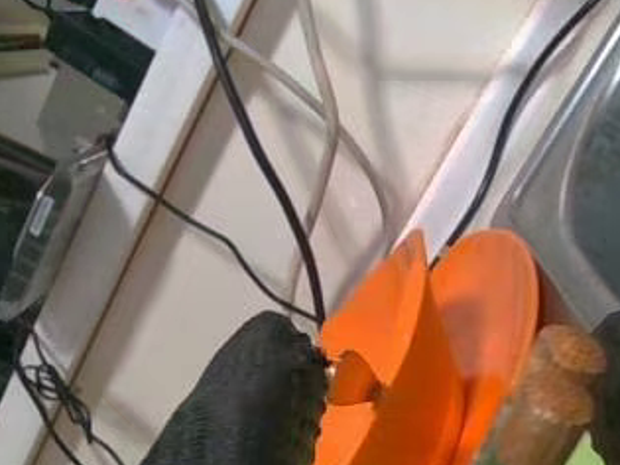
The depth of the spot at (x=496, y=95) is 55.0 cm.
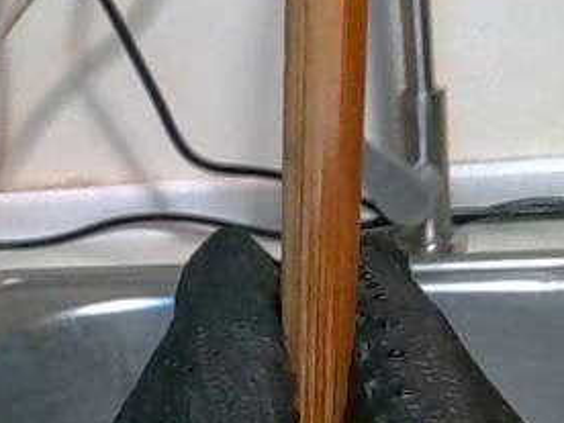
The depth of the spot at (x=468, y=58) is 48.7 cm.
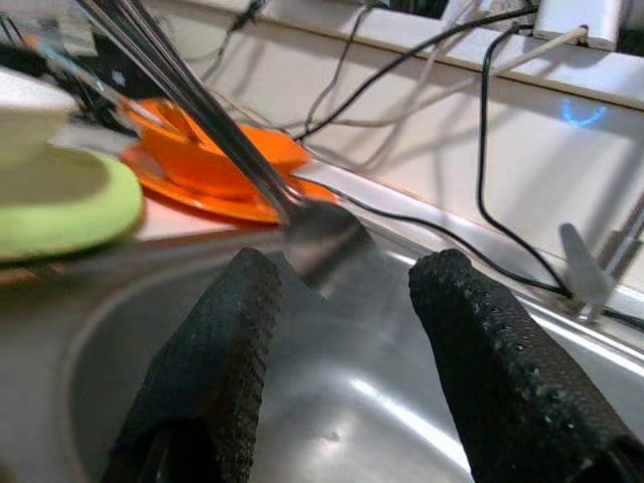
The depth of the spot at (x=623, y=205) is 40.5 cm.
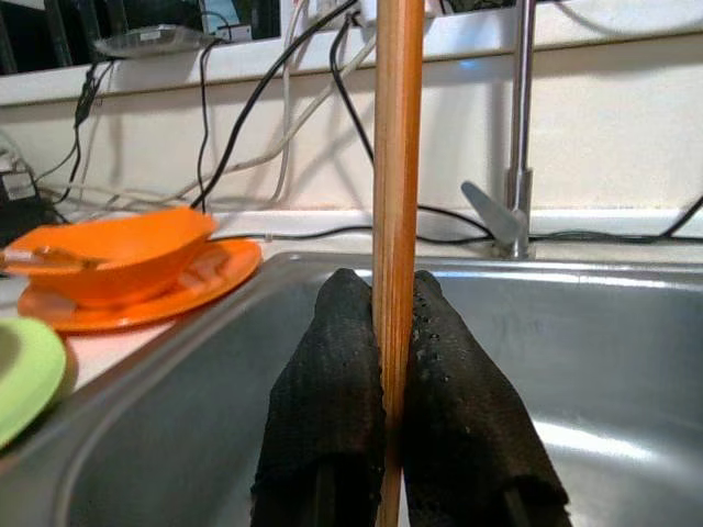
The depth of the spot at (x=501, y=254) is 46.0 cm.
